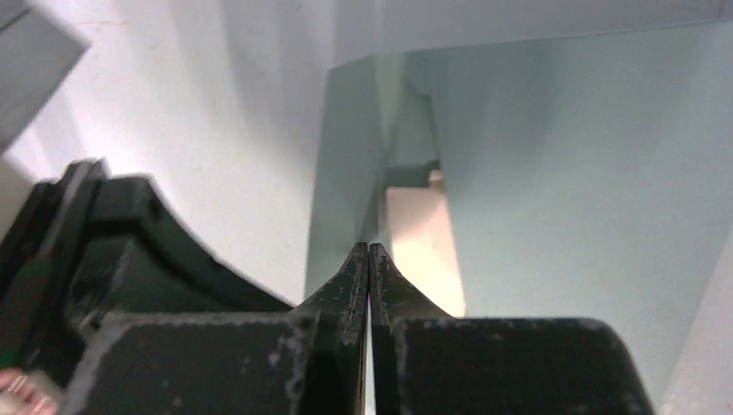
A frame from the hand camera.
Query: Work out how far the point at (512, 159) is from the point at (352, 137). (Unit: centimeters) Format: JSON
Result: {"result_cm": 7.0}
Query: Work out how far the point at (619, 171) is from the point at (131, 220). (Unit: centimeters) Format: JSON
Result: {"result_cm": 15.4}
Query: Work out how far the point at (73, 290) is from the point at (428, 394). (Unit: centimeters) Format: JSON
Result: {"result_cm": 8.8}
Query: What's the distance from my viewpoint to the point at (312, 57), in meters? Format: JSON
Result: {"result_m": 0.162}
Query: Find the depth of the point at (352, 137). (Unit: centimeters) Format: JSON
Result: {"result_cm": 17.0}
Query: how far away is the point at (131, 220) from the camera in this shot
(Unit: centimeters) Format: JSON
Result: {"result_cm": 10.1}
